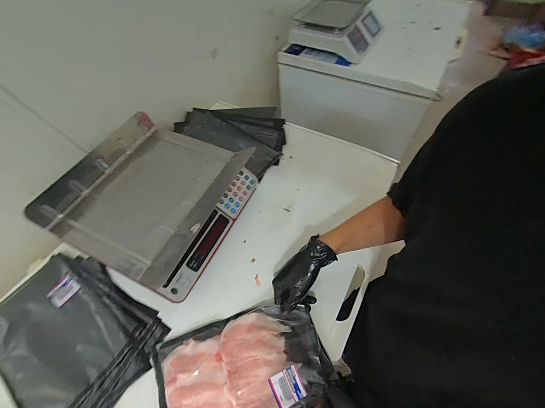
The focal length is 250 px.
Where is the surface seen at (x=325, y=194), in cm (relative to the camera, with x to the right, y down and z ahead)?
(14.1, -2.5, 67.8)

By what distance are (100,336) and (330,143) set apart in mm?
726

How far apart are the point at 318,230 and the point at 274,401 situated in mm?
348

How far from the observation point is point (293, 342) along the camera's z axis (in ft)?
1.552

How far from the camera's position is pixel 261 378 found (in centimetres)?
43.5

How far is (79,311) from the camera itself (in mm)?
531

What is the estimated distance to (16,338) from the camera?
1.670 feet

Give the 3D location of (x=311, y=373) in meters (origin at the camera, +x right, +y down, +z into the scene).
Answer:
(0.068, 0.297, 0.447)

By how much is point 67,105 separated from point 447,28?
1.375m

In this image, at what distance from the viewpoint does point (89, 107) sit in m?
0.645

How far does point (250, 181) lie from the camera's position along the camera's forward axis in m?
0.646

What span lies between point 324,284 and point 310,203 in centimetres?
20.6

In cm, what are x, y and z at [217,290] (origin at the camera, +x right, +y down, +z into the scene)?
(-11.5, 18.3, 53.4)

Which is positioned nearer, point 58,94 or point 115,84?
point 58,94

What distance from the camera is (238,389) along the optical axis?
423mm

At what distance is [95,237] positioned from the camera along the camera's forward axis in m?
0.507

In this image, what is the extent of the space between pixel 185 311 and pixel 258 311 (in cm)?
14.8

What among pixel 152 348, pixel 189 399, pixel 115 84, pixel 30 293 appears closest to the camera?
pixel 189 399

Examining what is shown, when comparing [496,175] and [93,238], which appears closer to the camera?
[496,175]

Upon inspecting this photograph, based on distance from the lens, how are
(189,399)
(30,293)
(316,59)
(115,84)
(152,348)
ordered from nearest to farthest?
(189,399), (152,348), (30,293), (115,84), (316,59)

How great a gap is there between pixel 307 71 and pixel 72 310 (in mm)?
1077

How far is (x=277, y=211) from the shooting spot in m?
0.644

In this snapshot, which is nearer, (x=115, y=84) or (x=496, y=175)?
(x=496, y=175)
